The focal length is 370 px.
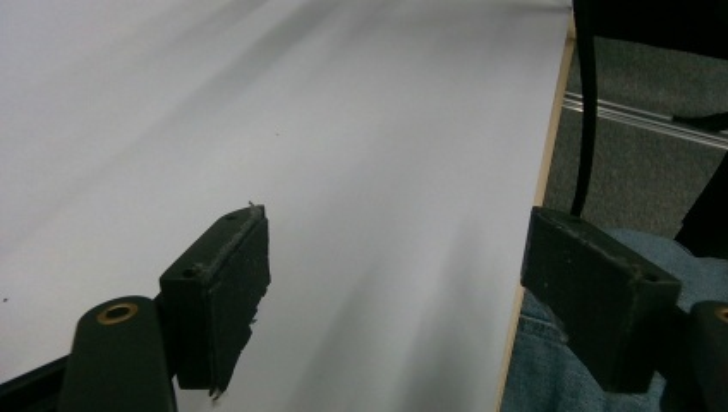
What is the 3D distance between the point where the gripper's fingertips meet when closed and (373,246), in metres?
0.043

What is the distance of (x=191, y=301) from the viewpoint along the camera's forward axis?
0.217 ft

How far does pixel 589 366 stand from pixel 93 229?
0.185 meters

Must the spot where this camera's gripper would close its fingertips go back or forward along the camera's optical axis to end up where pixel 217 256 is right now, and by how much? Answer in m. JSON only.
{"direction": "back", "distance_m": 0.040}

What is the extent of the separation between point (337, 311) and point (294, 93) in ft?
0.436

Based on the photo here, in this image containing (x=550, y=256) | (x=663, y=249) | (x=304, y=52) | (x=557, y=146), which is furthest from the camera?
(x=557, y=146)

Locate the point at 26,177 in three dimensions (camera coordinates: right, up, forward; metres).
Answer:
(-0.162, 0.014, 0.177)

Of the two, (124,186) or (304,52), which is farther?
(304,52)

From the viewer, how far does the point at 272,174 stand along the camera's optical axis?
0.585 ft

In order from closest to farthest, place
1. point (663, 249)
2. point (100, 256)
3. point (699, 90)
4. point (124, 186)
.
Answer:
1. point (100, 256)
2. point (124, 186)
3. point (663, 249)
4. point (699, 90)

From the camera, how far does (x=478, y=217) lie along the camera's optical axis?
164mm

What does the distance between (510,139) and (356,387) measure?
14.1 cm

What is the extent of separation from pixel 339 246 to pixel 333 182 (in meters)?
0.034

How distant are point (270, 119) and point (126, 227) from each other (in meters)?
0.087

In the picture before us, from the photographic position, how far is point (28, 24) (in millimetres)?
262

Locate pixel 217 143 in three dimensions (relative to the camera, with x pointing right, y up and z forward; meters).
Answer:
(-0.076, 0.032, 0.191)

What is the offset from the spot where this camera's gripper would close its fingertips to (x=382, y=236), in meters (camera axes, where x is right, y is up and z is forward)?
(-0.002, -0.005, 0.044)

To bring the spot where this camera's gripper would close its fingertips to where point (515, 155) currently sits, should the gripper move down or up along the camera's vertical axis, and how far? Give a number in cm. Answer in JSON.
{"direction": "up", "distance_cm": 3.3}

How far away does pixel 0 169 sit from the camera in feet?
0.592

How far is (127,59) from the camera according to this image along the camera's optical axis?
0.776ft

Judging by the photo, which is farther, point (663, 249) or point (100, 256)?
point (663, 249)

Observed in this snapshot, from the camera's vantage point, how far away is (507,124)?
7.83 inches

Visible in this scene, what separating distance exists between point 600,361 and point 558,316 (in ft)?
0.046

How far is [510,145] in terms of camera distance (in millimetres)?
190

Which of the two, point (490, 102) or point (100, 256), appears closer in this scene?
point (100, 256)

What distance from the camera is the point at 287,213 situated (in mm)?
165

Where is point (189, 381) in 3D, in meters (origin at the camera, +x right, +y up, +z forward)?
(-0.033, -0.033, 0.069)
